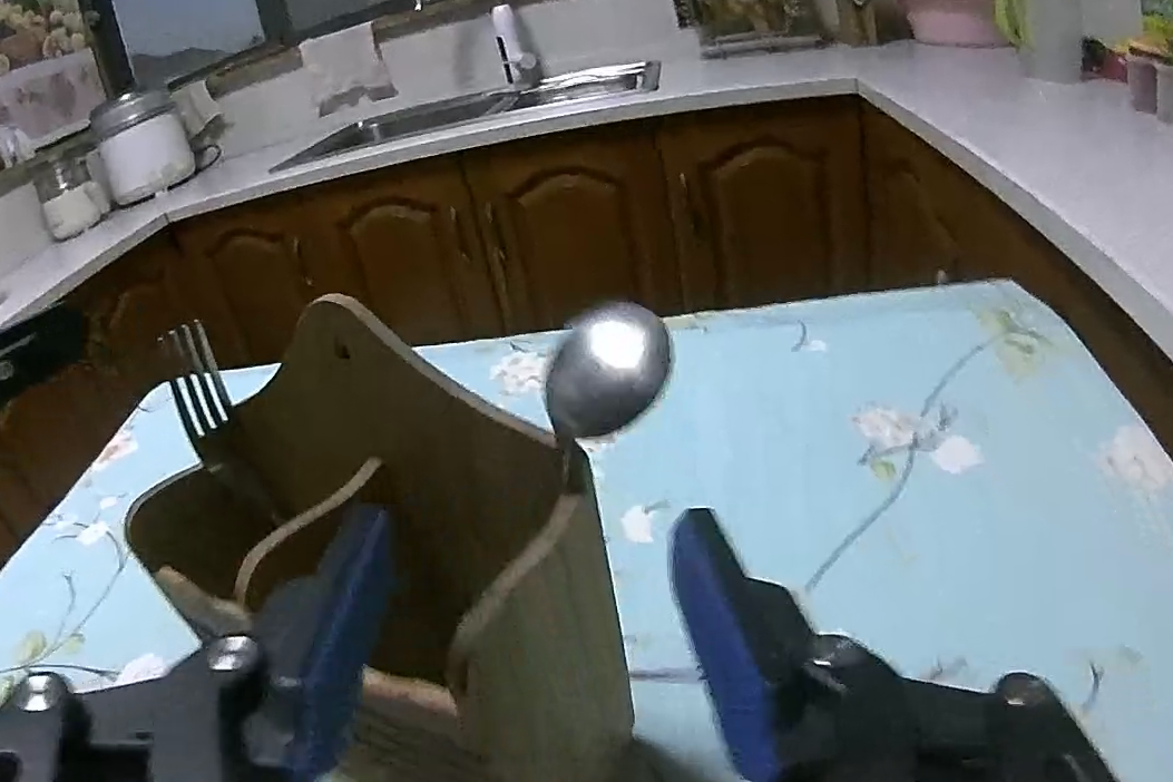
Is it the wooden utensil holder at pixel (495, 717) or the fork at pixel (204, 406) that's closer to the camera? The wooden utensil holder
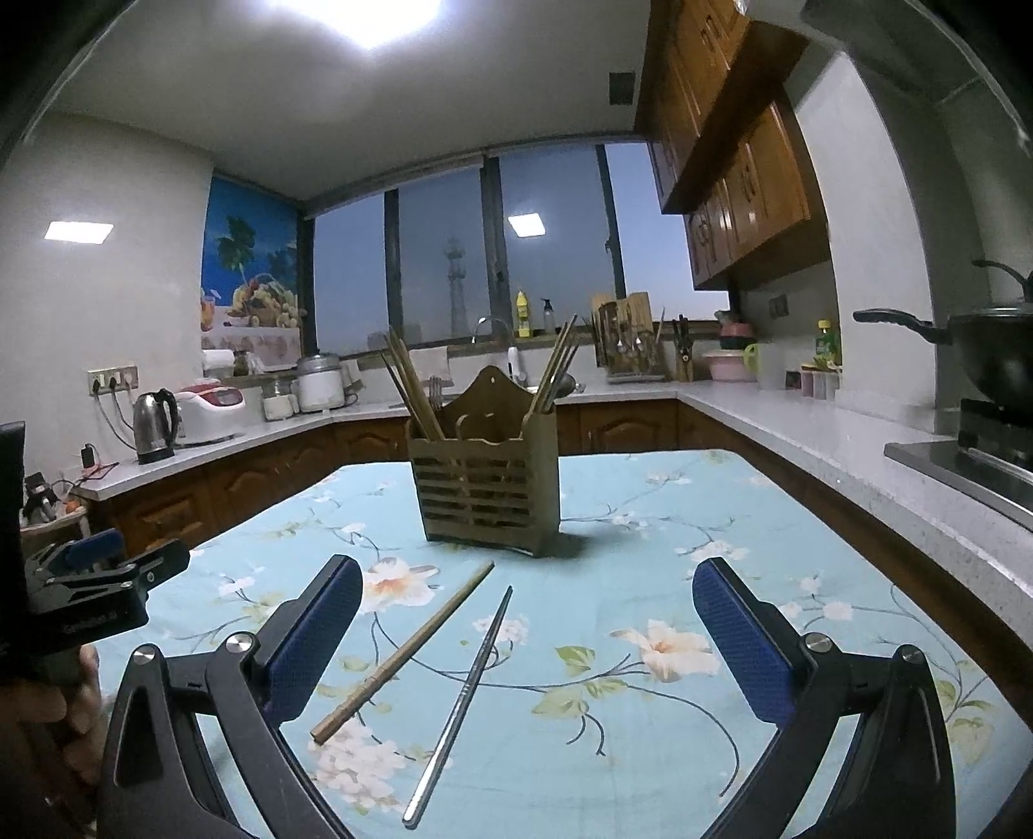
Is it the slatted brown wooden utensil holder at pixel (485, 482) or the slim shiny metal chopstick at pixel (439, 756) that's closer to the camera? The slim shiny metal chopstick
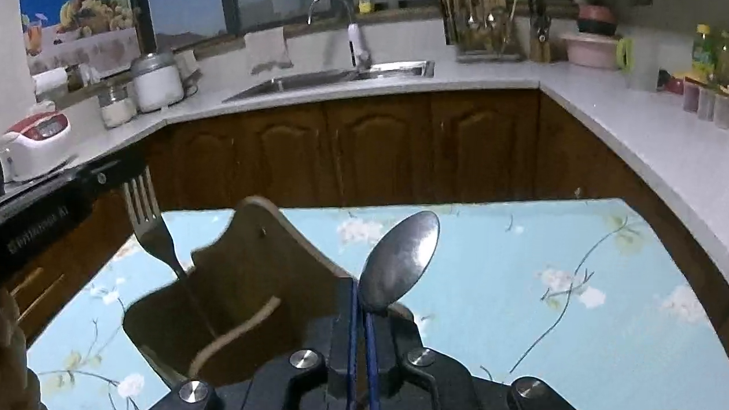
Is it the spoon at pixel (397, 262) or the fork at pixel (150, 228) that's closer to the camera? The spoon
